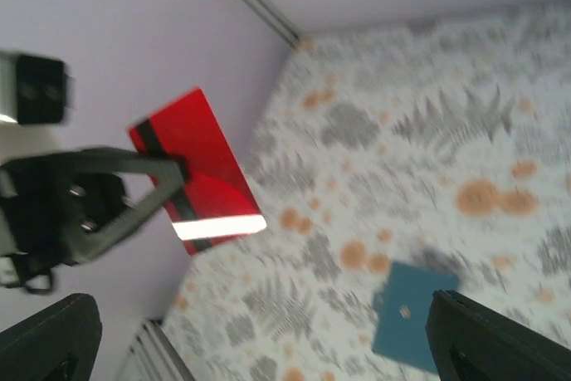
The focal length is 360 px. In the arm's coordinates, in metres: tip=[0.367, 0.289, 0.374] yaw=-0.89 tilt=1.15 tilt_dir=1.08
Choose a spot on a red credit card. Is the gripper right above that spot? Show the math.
Red credit card: pixel (212, 210)
Spot straight below the gripper: (535, 379)
Error right in the picture ≈ -0.076 m
Error up in the picture ≈ 0.073 m
Picture right, in the arm's axes = (cos(yaw), sin(yaw)) = (cos(-0.89), sin(-0.89)) = (0.629, -0.777)
Picture up, in the arm's axes = (-sin(yaw), cos(yaw)) = (0.777, 0.629)
Move = error right × picture right + error up × picture up = -0.076 × (0.629, -0.777) + 0.073 × (0.777, 0.629) = (0.009, 0.105) m
Goal = tip + move = (0.367, 0.289) + (0.009, 0.105) = (0.376, 0.394) m
Length of the move = √(0.009² + 0.105²) = 0.105 m
Lined up (within 0.02 m)? 0.105 ≥ 0.02, so no
